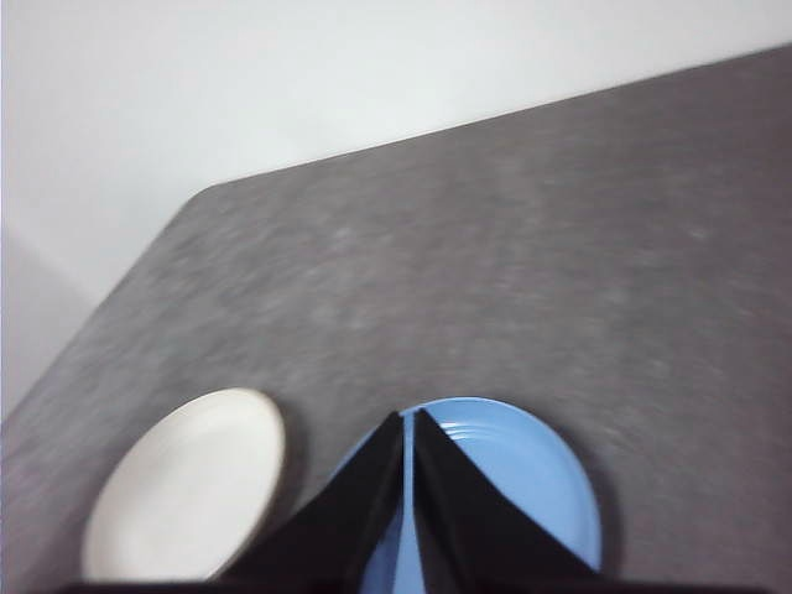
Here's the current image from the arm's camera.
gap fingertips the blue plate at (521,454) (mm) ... 288
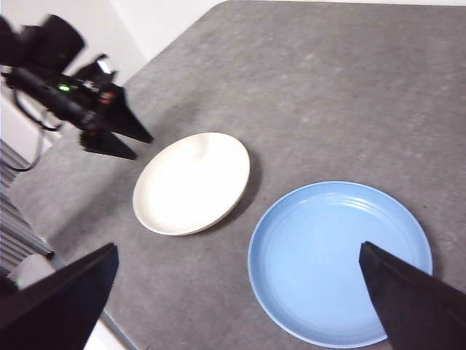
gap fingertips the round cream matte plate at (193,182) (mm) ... 429
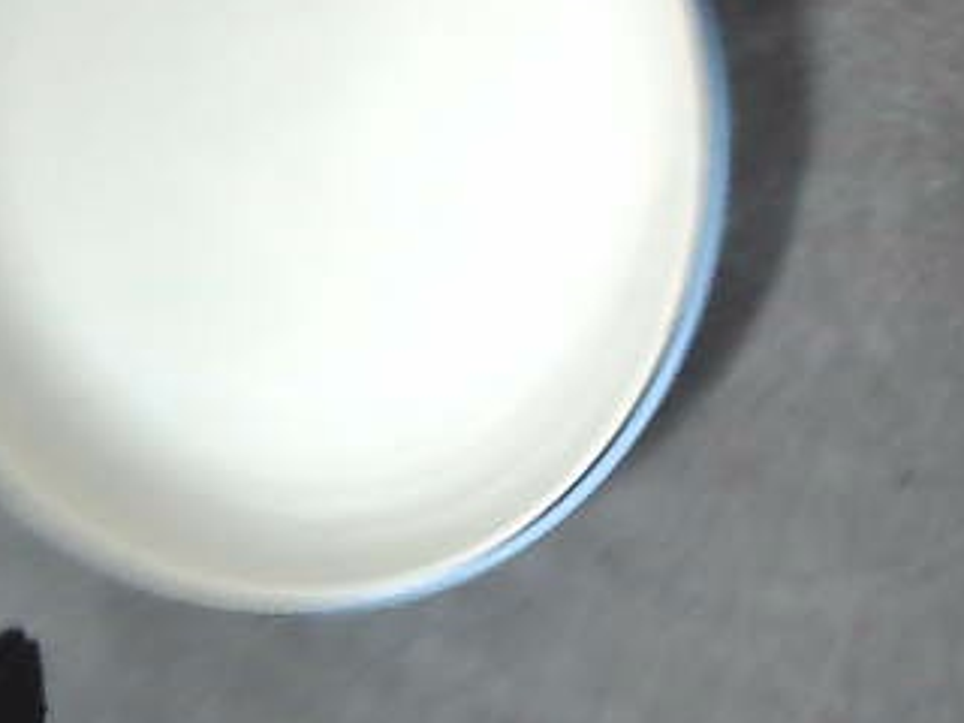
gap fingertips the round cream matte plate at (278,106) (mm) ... 214
